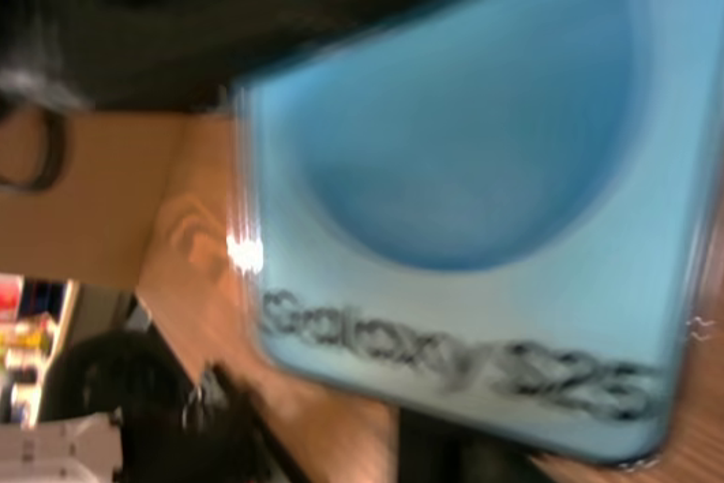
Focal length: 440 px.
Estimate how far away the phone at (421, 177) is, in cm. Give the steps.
Physical span ≈ 6.9 cm
Edge pixels: (241, 139), (705, 238)
Apparent span = √((705 − 241)² + (238 − 139)²) = 474 px
Distance from the camera = focal length × physical span ÷ apparent span = 440 × 6.9 ÷ 474 = 6.4 cm
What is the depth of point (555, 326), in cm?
6.1
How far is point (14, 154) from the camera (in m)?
0.724
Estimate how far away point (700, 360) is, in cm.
22.7
